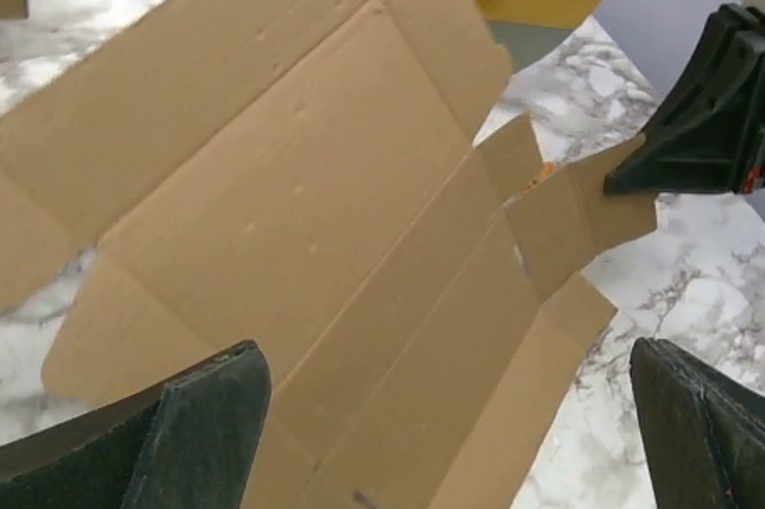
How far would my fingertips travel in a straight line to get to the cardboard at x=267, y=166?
16.1 centimetres.
